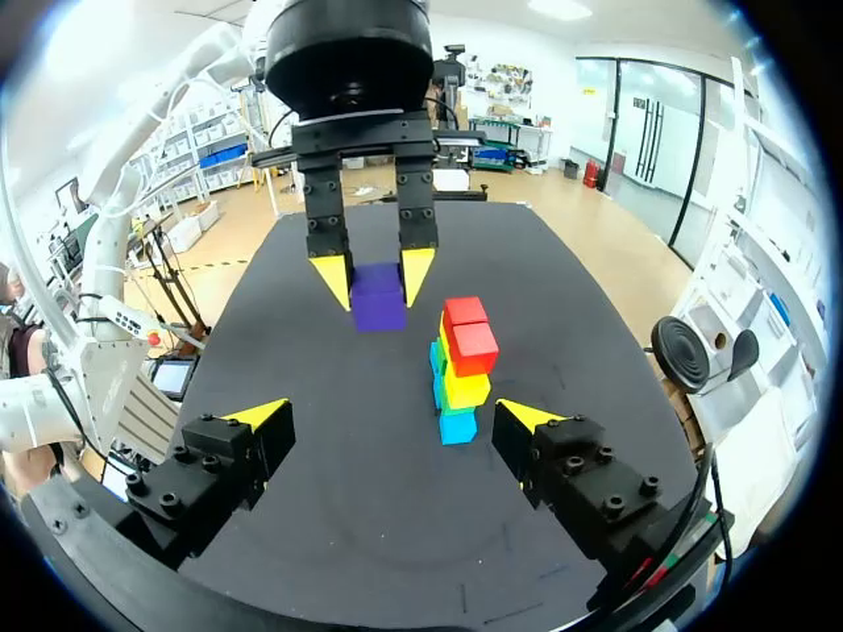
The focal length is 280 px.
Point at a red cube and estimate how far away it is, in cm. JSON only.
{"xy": [472, 341], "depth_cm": 20.4}
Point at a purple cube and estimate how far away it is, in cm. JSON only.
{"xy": [378, 308], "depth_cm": 16.7}
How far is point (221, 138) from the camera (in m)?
3.037
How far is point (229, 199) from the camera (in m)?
3.247
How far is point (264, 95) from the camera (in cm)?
286.4
